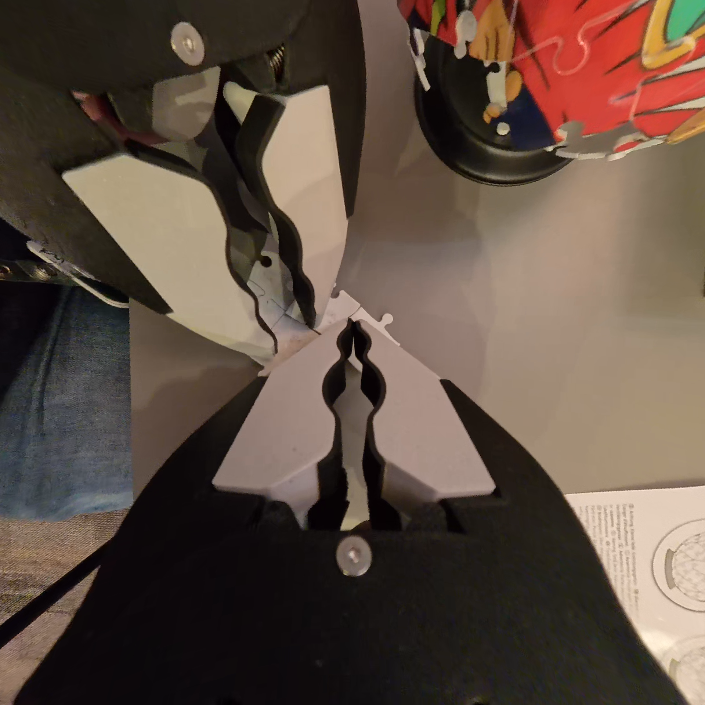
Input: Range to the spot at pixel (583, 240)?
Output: ~14.8 centimeters
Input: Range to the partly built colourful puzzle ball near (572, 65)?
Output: ~6.4 centimeters
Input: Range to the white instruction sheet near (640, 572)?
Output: ~16.0 centimeters
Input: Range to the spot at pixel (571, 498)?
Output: ~15.9 centimeters
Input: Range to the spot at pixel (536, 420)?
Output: ~15.7 centimeters
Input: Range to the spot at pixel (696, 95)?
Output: ~6.6 centimeters
